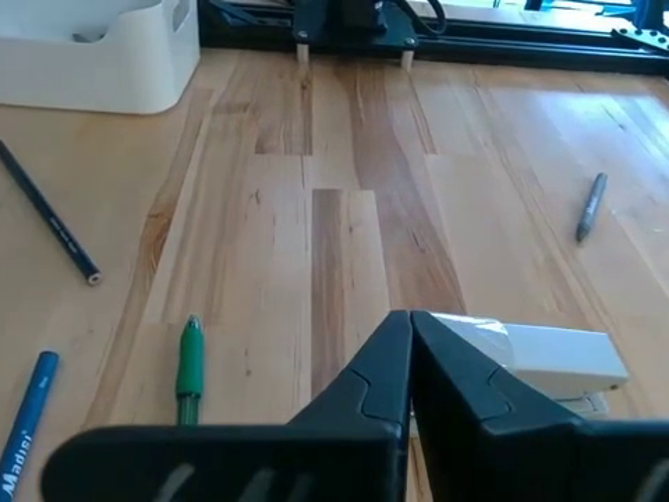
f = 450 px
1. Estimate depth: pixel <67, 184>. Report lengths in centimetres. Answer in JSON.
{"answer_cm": 31.3}
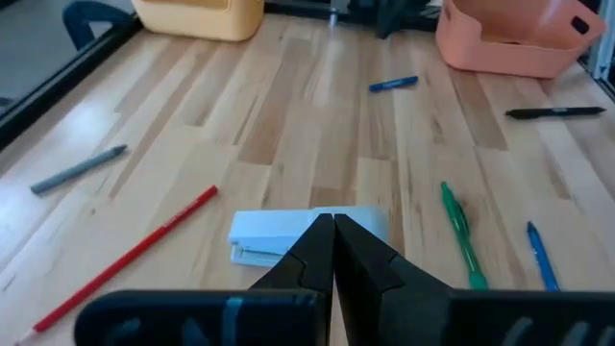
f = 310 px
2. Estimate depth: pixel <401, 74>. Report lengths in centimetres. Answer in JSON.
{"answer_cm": 45.5}
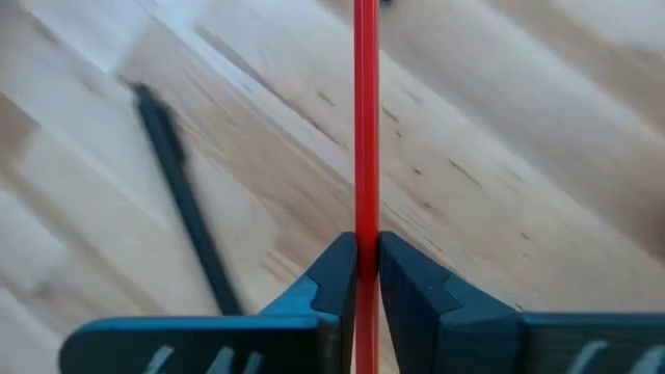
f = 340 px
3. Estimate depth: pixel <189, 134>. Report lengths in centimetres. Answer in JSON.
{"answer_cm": 17.3}
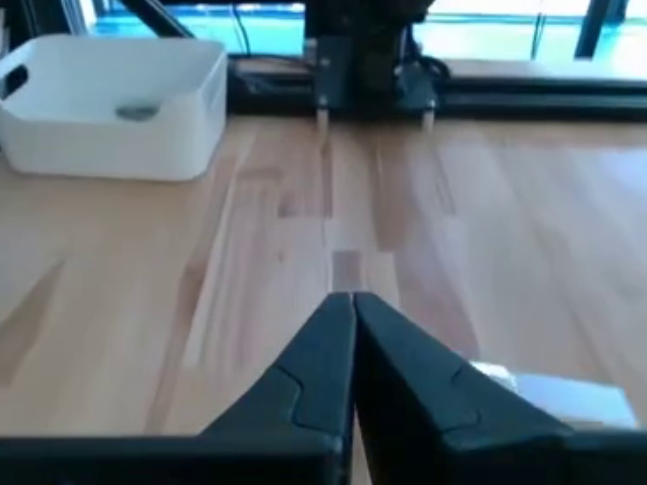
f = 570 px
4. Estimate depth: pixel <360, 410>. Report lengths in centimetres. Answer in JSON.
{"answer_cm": 9.3}
